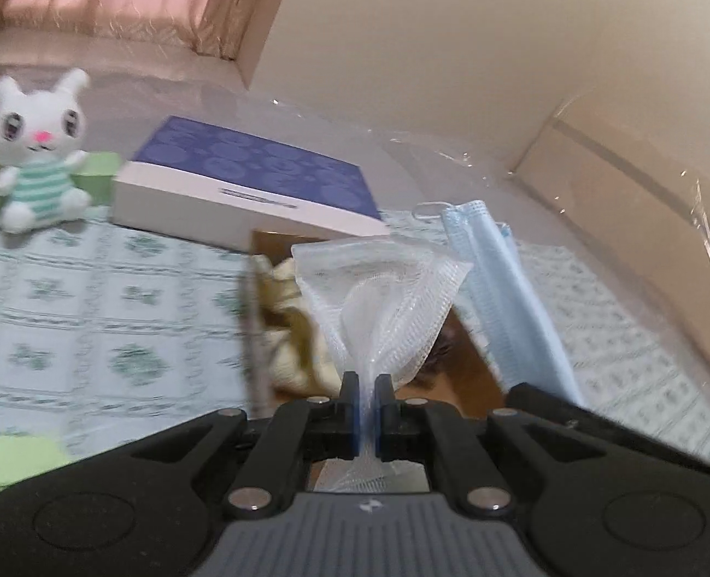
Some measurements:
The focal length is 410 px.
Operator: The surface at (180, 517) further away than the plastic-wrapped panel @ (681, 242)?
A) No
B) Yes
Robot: A
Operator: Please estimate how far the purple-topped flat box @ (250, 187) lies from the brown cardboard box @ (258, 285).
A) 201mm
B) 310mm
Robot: A
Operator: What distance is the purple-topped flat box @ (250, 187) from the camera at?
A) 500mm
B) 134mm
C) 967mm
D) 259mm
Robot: A
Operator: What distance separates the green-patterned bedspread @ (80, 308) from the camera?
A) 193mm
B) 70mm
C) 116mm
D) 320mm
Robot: D
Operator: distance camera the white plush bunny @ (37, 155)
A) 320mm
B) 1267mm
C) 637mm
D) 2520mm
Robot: A
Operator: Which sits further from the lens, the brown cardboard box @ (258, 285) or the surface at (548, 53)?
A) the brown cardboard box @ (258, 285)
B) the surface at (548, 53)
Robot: B
